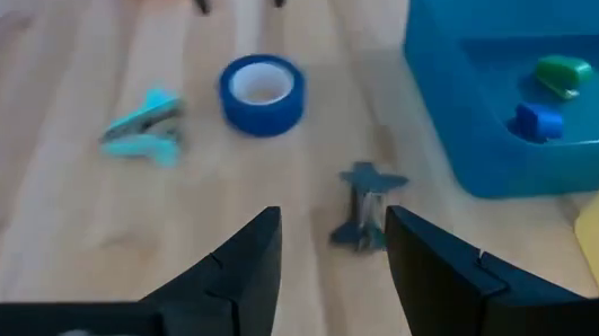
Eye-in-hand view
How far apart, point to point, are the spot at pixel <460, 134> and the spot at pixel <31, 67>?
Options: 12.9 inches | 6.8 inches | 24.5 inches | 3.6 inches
12.9 inches
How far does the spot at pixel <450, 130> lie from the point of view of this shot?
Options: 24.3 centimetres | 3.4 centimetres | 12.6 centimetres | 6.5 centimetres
24.3 centimetres
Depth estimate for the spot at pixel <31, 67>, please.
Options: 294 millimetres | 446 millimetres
294 millimetres
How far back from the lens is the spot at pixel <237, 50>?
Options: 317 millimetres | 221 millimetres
317 millimetres
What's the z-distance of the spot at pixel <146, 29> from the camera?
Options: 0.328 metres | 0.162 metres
0.328 metres
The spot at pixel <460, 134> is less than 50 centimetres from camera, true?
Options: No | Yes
Yes
